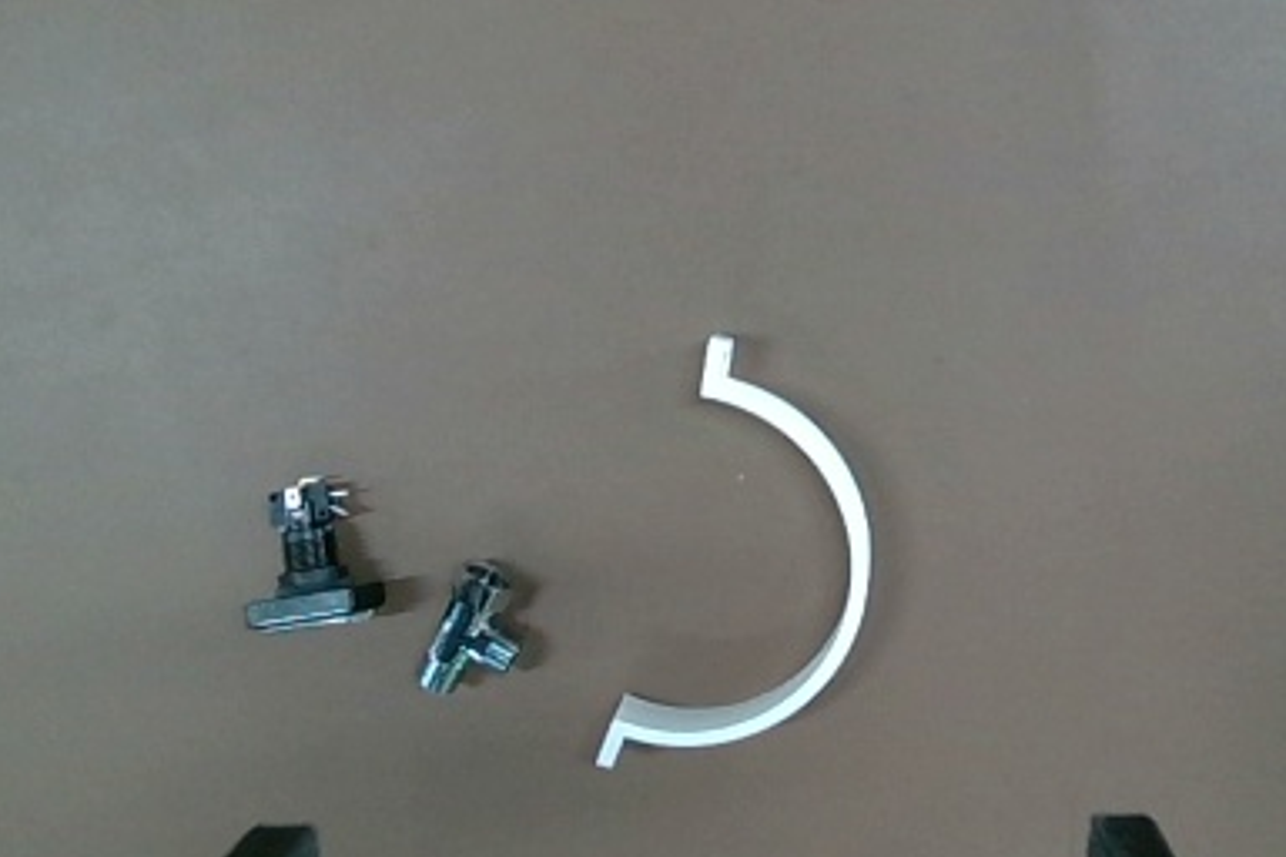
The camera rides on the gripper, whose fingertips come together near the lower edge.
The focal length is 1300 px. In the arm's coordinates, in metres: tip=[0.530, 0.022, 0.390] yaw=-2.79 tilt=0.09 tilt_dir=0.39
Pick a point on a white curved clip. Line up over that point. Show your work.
White curved clip: pixel (644, 721)
Spot straight below the gripper: (857, 417)
Gap right in the picture ≈ -0.095 m
Gap up in the picture ≈ -0.134 m
Picture right, in the arm's axes = (cos(yaw), sin(yaw)) = (cos(-2.79), sin(-2.79)) = (-0.939, -0.344)
Picture up, in the arm's axes = (-sin(yaw), cos(yaw)) = (0.344, -0.939)
Move = gap right × picture right + gap up × picture up = -0.095 × (-0.939, -0.344) + (-0.134) × (0.344, -0.939) = (0.043, 0.159) m
Target = tip + move = (0.530, 0.022) + (0.043, 0.159) = (0.573, 0.181) m
Distance to move = √(0.043² + 0.159²) = 0.165 m
Already lined up (within 0.02 m)? 0.165 ≥ 0.02, so no
